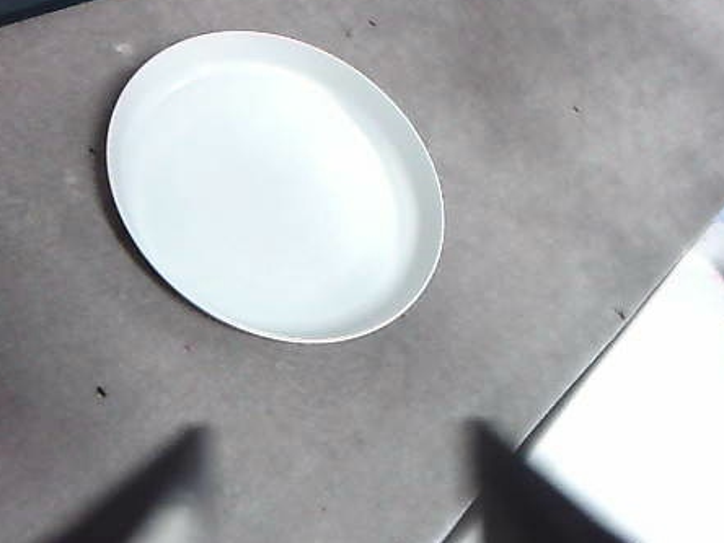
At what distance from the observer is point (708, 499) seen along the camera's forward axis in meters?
0.45

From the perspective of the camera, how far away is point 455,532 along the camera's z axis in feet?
1.21

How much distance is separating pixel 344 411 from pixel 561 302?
0.17 m

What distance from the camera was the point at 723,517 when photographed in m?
0.45

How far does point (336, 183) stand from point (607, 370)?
0.20 m

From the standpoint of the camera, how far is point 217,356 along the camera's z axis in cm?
35.1

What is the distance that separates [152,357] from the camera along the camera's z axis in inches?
13.26

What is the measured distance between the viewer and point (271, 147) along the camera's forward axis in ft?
1.35

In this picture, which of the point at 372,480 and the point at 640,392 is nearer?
the point at 372,480

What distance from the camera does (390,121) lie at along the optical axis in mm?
443

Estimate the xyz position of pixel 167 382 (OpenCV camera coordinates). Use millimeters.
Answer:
(-89, 50, 335)

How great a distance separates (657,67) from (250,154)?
1.284ft

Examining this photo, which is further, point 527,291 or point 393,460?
point 527,291

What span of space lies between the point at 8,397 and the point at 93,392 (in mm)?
33

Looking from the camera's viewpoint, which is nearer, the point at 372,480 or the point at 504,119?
the point at 372,480

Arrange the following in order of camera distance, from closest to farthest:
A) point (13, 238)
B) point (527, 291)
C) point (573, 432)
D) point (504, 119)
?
point (13, 238) < point (573, 432) < point (527, 291) < point (504, 119)

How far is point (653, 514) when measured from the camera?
1.403ft

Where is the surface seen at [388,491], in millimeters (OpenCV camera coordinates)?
(13, 107, 362)

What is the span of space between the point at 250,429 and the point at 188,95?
0.18 metres

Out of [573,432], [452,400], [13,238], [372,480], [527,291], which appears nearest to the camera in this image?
[13,238]

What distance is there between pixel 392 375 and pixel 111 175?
0.566 feet

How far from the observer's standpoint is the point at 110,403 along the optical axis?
321 millimetres

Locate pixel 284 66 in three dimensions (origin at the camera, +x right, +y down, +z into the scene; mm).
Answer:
(-45, -120, 430)
